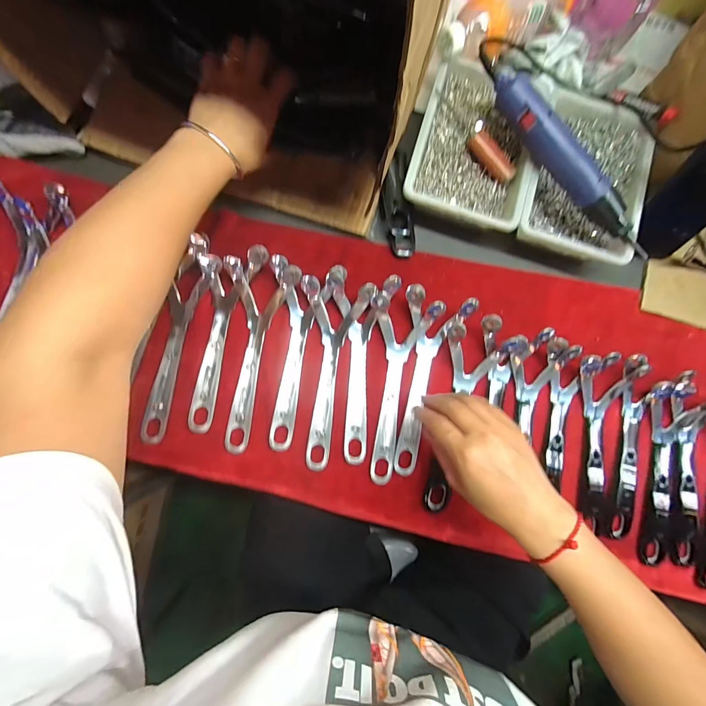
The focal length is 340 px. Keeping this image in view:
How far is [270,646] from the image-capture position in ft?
0.70

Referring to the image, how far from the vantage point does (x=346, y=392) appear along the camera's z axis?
1.359 feet

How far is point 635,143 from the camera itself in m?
0.44

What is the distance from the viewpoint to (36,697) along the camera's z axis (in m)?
0.13

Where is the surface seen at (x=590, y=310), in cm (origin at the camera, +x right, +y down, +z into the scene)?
(31.3, -5.6, 44.6)

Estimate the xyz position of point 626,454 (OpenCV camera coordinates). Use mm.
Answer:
(344, 128, 426)

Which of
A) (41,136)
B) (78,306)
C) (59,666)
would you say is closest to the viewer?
(59,666)

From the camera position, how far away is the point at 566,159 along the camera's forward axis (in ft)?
1.26

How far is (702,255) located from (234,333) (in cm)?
62.5

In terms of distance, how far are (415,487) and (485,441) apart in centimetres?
15.1

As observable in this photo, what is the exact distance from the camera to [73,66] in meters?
0.39

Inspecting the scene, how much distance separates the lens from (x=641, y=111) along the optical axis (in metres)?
0.43

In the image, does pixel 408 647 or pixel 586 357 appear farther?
pixel 586 357

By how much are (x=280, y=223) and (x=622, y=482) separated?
53.7 centimetres

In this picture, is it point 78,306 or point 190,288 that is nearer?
point 78,306

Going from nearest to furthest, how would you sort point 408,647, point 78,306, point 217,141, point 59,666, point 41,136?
1. point 59,666
2. point 78,306
3. point 408,647
4. point 217,141
5. point 41,136

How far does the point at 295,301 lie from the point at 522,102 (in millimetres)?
338

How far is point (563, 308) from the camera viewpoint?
44.4 cm

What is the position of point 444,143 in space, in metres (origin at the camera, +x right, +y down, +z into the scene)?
(0.114, -0.261, 0.423)

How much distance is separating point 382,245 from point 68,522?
0.40 m

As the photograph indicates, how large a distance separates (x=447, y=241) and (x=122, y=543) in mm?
478

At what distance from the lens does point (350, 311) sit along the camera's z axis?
1.361ft

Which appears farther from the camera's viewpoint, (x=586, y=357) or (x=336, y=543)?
(x=336, y=543)
